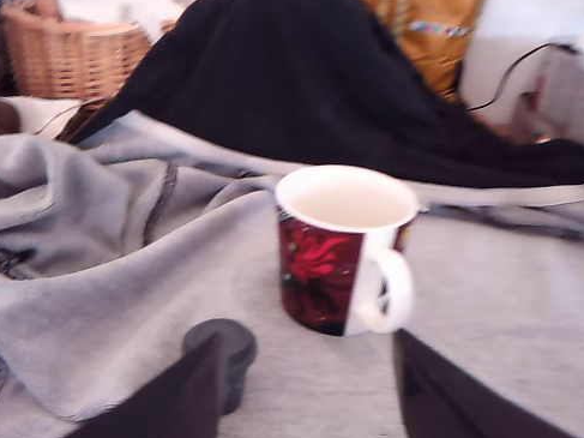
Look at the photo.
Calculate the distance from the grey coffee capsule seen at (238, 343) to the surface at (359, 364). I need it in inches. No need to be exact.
3 inches
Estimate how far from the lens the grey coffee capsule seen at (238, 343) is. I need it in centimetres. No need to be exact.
26 centimetres
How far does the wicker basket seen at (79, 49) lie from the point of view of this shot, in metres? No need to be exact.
0.48 metres
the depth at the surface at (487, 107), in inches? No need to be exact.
26 inches
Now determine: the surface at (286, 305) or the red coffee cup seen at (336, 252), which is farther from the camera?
the surface at (286, 305)
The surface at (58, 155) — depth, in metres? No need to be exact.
0.34 metres
